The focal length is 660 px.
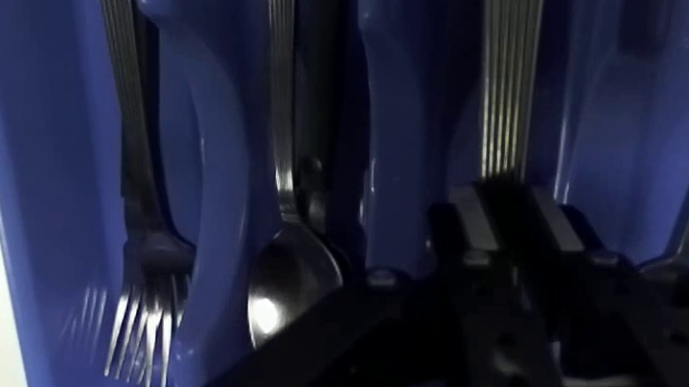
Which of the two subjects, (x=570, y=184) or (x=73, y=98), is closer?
(x=570, y=184)

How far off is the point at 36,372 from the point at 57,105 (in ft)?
0.365

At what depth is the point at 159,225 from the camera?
27.5 cm

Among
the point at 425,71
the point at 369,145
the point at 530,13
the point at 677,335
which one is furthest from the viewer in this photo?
the point at 369,145

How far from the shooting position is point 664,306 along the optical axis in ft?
0.336

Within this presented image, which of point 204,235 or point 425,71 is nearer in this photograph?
point 425,71

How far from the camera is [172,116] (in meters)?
0.257

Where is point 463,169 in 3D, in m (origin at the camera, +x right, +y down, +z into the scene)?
(0.044, -0.009, 0.237)

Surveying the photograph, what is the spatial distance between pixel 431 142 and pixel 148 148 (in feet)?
0.363

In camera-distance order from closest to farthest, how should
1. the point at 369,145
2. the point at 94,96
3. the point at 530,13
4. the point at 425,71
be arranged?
the point at 530,13, the point at 425,71, the point at 369,145, the point at 94,96

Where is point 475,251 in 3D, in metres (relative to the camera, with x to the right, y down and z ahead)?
(0.026, 0.011, 0.127)

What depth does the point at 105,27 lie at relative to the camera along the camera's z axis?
0.240m

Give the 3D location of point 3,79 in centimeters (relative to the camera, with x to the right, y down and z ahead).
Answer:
(-11.9, -4.0, 23.3)

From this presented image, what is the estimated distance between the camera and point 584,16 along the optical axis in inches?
7.89

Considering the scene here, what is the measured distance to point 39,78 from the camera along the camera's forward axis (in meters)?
0.245

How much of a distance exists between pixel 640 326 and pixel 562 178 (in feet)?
0.441

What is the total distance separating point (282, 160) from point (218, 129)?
0.029 m

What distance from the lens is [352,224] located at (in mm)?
256

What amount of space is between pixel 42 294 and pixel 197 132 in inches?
3.57

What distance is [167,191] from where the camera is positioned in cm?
27.3

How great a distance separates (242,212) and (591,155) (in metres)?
0.133

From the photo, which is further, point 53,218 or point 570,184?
point 53,218

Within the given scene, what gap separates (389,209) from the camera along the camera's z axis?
0.802ft
